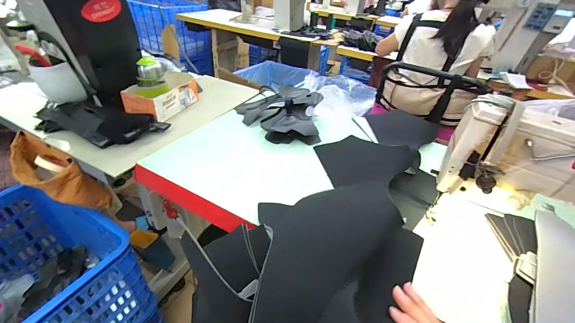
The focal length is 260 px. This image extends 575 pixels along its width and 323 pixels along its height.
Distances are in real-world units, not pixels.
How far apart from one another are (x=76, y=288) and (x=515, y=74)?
1.784m

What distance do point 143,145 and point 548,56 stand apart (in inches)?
70.24

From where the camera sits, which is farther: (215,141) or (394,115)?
(394,115)

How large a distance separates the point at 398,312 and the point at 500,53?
151.2cm

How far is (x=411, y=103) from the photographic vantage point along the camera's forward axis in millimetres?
1035

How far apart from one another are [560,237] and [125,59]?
3.182 feet

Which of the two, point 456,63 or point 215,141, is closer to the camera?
point 215,141

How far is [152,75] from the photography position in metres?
0.647

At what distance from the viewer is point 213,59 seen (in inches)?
80.34

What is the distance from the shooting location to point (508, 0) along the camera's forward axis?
113.7 centimetres

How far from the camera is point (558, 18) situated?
1134mm

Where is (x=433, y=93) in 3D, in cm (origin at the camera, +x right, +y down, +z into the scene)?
(55.9, -25.9, 98.7)

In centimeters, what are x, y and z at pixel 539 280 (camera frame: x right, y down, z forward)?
(36.1, 17.1, 37.0)

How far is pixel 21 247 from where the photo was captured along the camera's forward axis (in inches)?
29.28

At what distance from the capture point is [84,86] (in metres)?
0.648

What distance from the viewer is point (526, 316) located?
0.340 meters

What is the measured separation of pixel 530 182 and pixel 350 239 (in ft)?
0.893

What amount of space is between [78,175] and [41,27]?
0.345 meters

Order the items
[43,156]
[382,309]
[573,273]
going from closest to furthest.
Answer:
1. [382,309]
2. [573,273]
3. [43,156]

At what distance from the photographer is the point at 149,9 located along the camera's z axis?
1938mm

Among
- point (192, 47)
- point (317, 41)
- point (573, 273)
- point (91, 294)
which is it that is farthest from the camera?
point (192, 47)

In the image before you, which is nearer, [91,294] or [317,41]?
[91,294]

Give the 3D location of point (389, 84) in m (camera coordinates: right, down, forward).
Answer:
(0.423, -0.318, 1.067)
